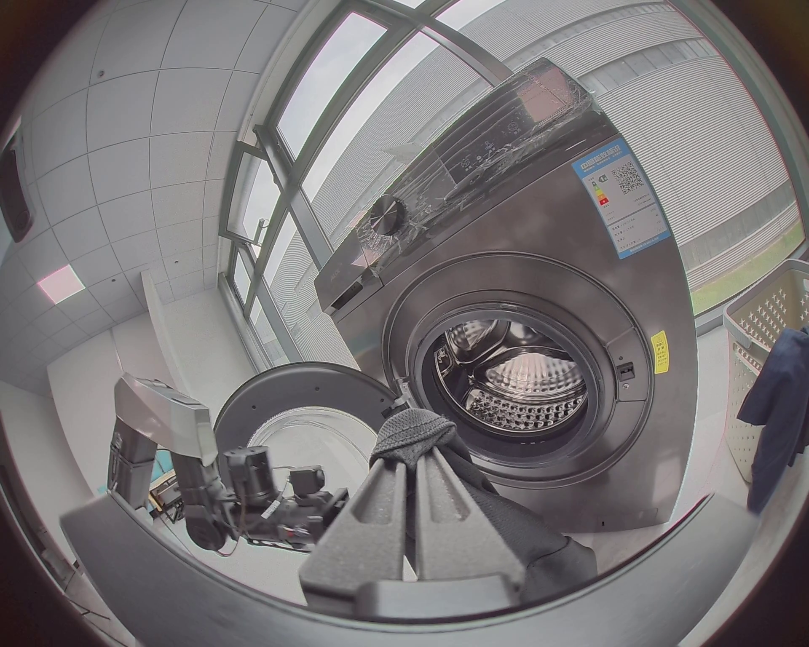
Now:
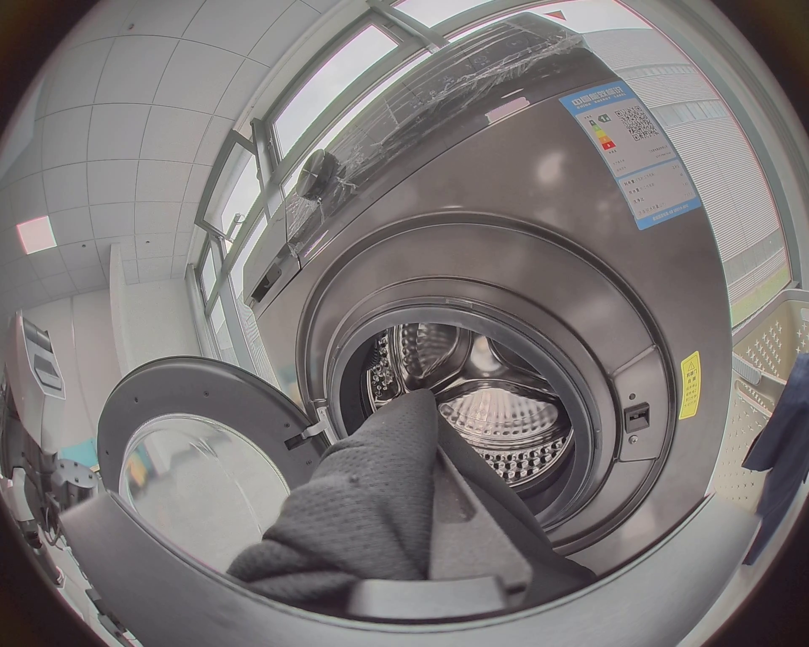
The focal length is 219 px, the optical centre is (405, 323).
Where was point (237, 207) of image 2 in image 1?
[260, 213]
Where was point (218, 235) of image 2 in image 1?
[244, 241]
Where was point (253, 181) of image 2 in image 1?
[271, 185]
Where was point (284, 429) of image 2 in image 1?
[380, 403]
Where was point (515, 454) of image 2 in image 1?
[552, 406]
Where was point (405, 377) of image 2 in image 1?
[455, 351]
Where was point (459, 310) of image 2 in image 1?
[506, 310]
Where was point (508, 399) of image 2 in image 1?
[544, 361]
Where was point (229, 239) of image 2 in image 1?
[257, 244]
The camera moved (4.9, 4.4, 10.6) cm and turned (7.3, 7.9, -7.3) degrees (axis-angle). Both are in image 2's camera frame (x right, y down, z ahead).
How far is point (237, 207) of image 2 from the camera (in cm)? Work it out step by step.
In image 1: (260, 213)
Lens distortion: too large to triangulate
Estimated depth ≈ 178.8 cm
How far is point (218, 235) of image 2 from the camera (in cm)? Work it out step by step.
In image 1: (244, 241)
Lens distortion: too large to triangulate
Estimated depth ≈ 206.1 cm
